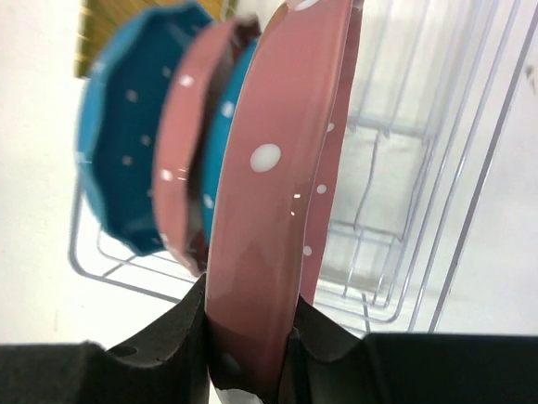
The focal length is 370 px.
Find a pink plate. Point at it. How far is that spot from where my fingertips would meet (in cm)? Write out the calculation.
Where the fingertips would meet: pixel (240, 283), depth ~ 14.9 cm
Pink plate: pixel (202, 73), depth ~ 19.6 cm
Ahead = object depth - fingertip depth = 19.6 - 14.9 = 4.7 cm
Right of the fingertips ~ -2.1 cm
Down from the fingertips ~ -10.5 cm
Distance = sqrt(ahead**2 + right**2 + down**2) = sqrt(4.7**2 + (-2.1)**2 + (-10.5)**2) = 11.7 cm
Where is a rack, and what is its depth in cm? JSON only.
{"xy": [425, 115], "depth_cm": 34.7}
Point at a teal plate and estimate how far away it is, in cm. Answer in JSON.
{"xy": [134, 65], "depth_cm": 22.7}
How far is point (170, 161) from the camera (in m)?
0.200
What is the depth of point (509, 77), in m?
0.328
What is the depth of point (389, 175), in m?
0.362
